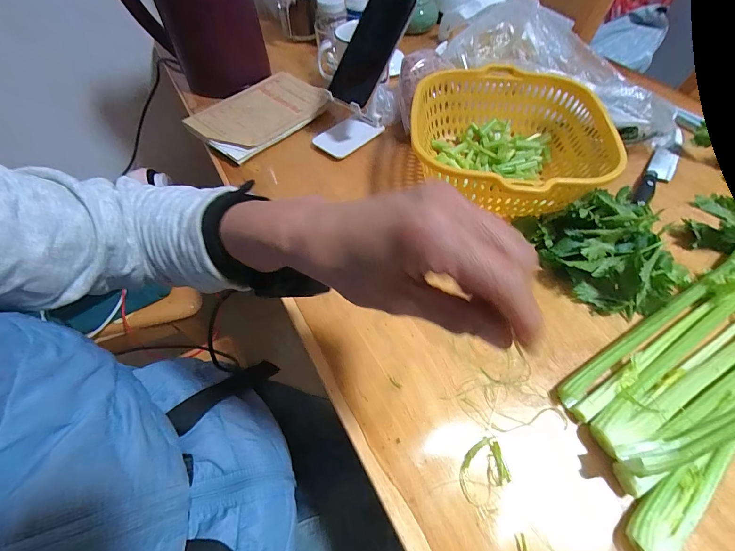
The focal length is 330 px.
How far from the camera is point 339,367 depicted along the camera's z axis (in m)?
0.32

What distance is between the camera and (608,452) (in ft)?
0.87

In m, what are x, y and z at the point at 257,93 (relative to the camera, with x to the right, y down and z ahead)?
(-0.196, -0.326, 0.588)

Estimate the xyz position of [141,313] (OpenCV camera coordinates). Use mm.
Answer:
(-503, 85, 732)

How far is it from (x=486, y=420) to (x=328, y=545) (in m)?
0.23

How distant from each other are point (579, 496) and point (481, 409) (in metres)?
0.09

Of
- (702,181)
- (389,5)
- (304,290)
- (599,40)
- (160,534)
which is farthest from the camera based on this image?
(599,40)

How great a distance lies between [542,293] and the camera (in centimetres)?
36.4

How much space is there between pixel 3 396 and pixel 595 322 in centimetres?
45.5

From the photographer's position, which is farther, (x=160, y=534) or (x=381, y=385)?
(x=381, y=385)

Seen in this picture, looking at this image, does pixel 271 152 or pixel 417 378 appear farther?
pixel 271 152

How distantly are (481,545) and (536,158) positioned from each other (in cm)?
45.7

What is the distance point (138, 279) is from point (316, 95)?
1.467ft

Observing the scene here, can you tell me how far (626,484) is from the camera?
25.2 centimetres

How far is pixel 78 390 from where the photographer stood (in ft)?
0.64

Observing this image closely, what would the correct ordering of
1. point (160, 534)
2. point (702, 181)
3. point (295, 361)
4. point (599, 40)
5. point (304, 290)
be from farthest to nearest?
point (599, 40)
point (295, 361)
point (702, 181)
point (304, 290)
point (160, 534)

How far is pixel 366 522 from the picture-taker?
371 millimetres

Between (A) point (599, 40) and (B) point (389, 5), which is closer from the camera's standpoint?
(B) point (389, 5)

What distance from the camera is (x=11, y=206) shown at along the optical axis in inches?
8.01

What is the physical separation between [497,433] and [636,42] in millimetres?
1850

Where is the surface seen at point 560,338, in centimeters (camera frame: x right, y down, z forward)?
(19.6, 6.4, 33.4)

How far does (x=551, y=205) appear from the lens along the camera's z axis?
0.38m

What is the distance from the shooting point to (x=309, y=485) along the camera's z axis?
0.40m
